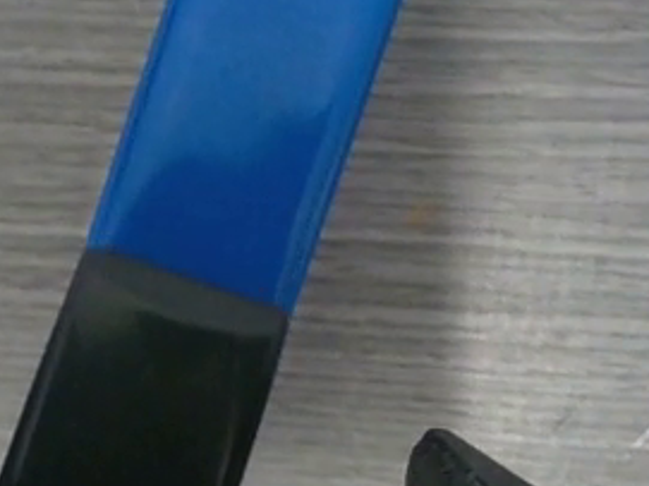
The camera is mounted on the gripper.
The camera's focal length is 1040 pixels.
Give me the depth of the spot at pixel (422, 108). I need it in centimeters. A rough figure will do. Its depth is about 17 cm.
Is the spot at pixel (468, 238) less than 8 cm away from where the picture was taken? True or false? false
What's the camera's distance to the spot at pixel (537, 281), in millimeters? About 174 mm from the camera.
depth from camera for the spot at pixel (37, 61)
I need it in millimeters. 164 mm or so.
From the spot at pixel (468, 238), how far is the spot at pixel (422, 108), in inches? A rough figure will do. The distance is about 1 in.
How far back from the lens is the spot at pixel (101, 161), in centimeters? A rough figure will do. Estimated at 17 cm.
